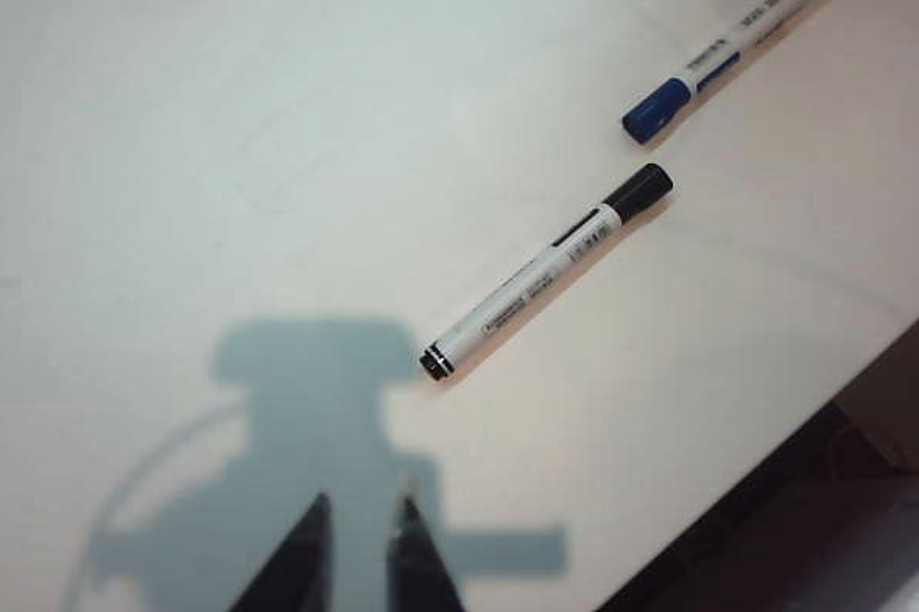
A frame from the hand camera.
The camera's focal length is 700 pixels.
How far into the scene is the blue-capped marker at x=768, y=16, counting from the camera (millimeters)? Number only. 348
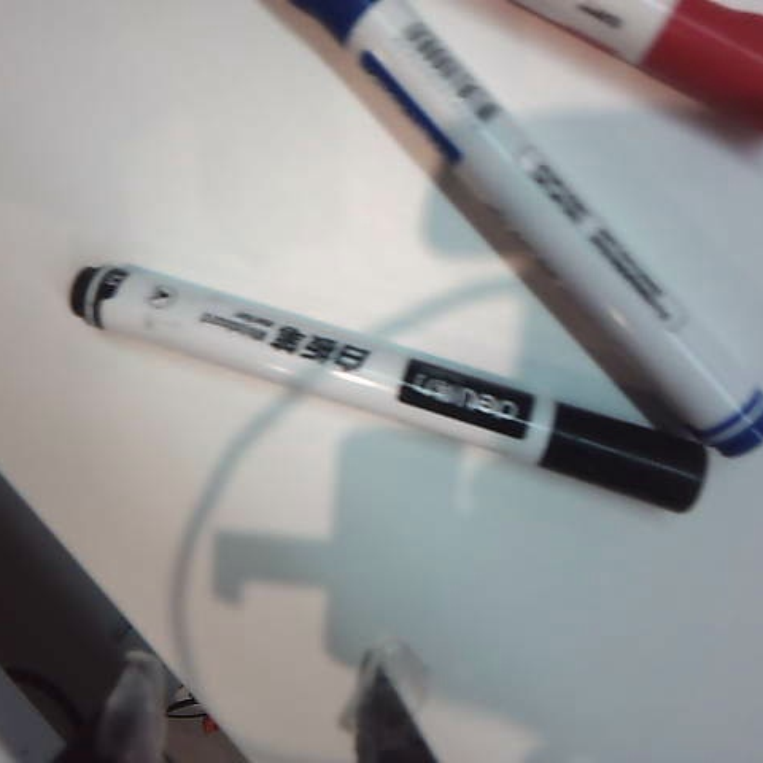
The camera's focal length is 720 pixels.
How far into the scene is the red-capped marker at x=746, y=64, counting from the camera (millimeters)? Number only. 128
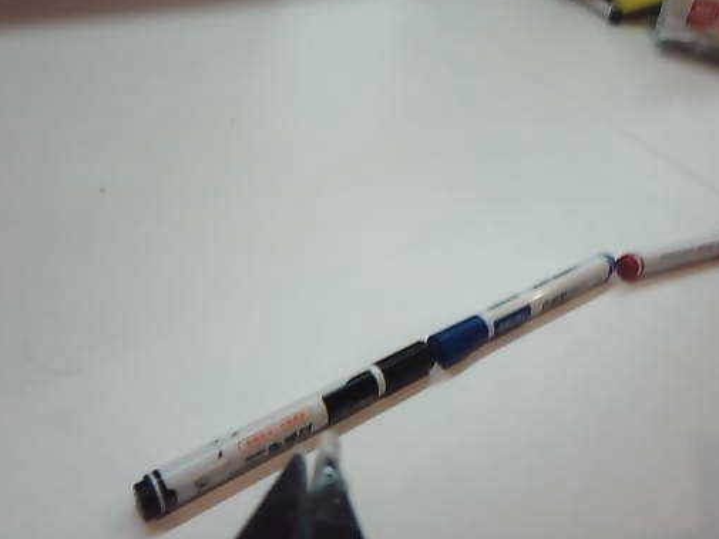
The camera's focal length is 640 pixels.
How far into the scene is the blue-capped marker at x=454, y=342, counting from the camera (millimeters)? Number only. 322
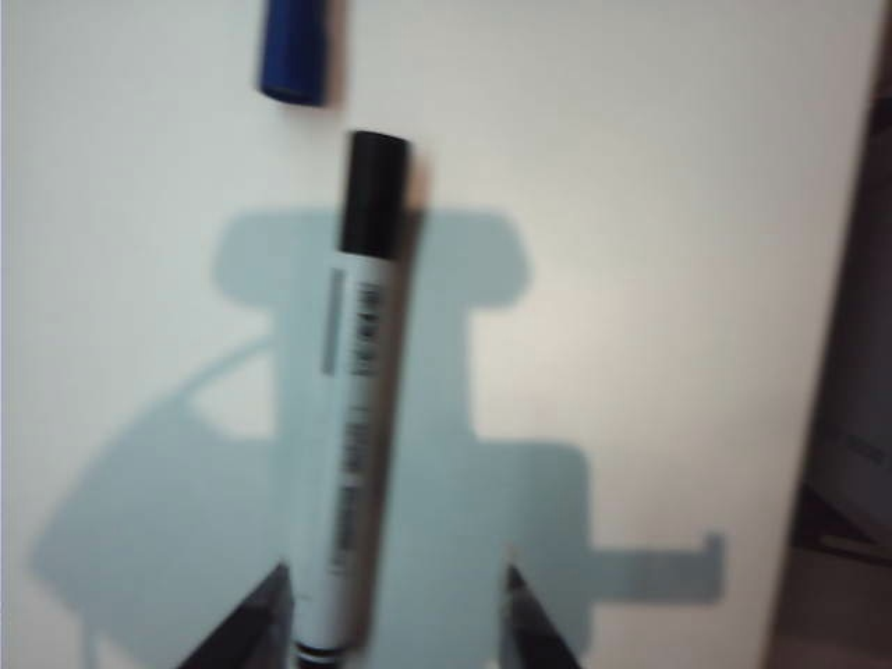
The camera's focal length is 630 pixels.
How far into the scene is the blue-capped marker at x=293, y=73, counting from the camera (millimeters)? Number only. 160
